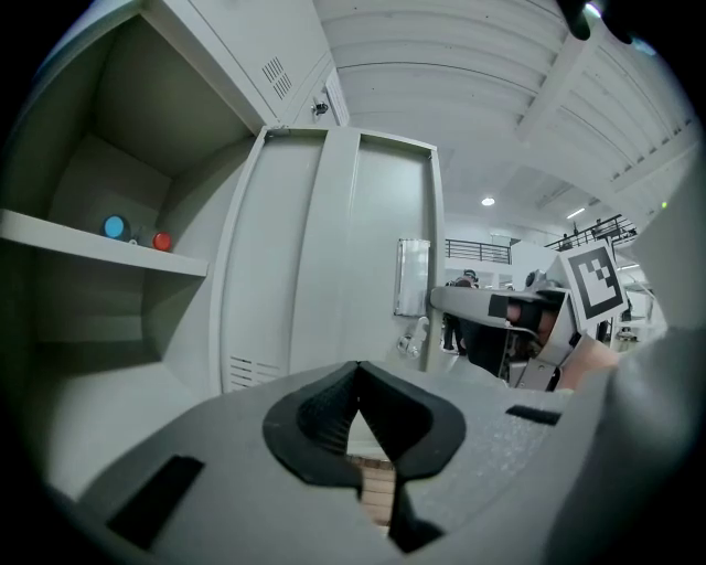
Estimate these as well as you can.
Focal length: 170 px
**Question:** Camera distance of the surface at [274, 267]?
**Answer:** I'd say 17.7 centimeters.

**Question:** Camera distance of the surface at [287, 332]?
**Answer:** I'd say 17.2 centimeters.

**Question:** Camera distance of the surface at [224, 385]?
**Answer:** I'd say 15.4 centimeters.

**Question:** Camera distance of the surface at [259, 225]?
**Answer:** I'd say 18.0 centimeters.

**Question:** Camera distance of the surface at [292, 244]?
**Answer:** I'd say 18.1 centimeters.

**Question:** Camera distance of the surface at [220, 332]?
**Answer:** I'd say 15.6 centimeters.

